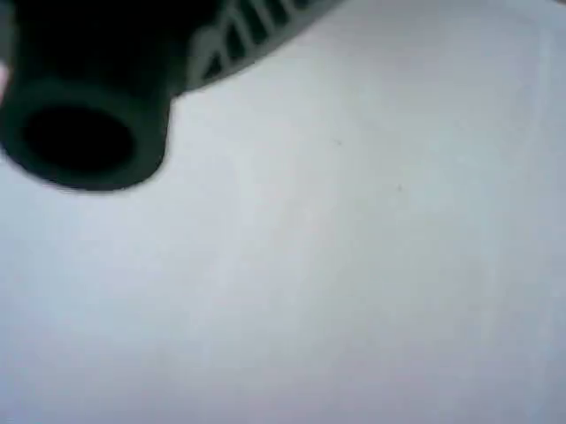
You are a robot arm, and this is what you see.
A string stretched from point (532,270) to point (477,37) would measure 0.139 meters.
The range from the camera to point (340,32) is 0.215 meters.
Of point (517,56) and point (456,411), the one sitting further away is point (456,411).
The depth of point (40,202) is 0.237 meters.
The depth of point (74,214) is 0.238 meters.
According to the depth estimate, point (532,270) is 0.240 meters from the camera.
